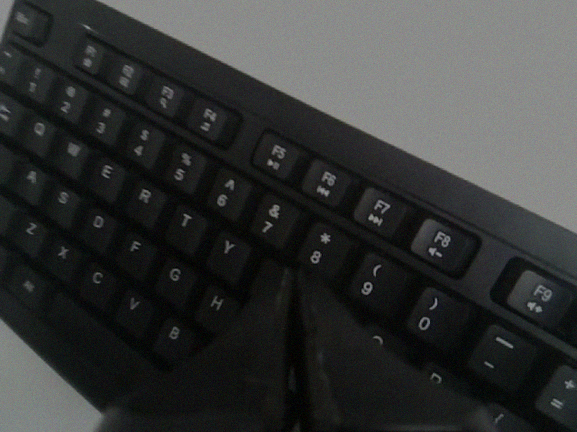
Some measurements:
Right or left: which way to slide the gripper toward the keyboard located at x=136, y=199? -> left
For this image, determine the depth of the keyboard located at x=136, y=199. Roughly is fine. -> 7 inches
